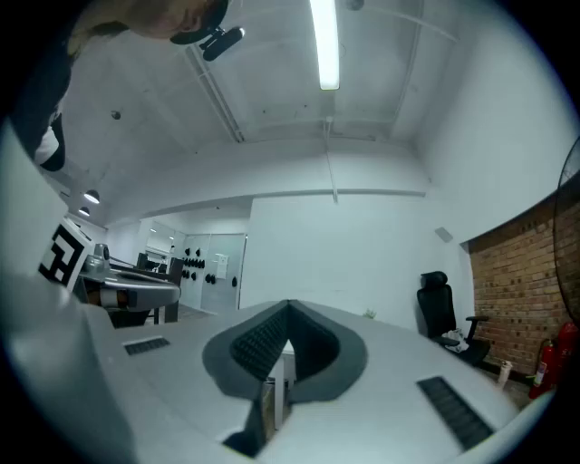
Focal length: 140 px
Q1. What is the depth value of the spot at pixel (x=219, y=170) in m? Tell me briefly.
A1. I'd estimate 1.90 meters.

Q2. Which of the spot at pixel (x=194, y=236) and the spot at pixel (x=280, y=224) is at the greater distance from the camera? Tell me briefly.
A2. The spot at pixel (x=194, y=236) sits farther back.

Q3. The spot at pixel (x=194, y=227) — depth in m? Tell me briefly.
A3. Roughly 3.64 meters.

Q4. From where this photo was taken, how far away is the spot at pixel (x=331, y=194) in m? Tell me briefly.
A4. Maybe 1.54 meters.

Q5. Along the viewing direction, how far away is the spot at pixel (x=313, y=207) in m? Tell me briefly.
A5. About 1.51 meters from the camera.

Q6. please estimate depth for the spot at pixel (x=265, y=178)
Measure in m. Tell me briefly.
A6. It's 1.68 meters away.

Q7. Q: distance between the spot at pixel (x=313, y=207) and the spot at pixel (x=219, y=170) in m? Tell me briefly.
A7. Roughly 1.58 meters in a straight line.

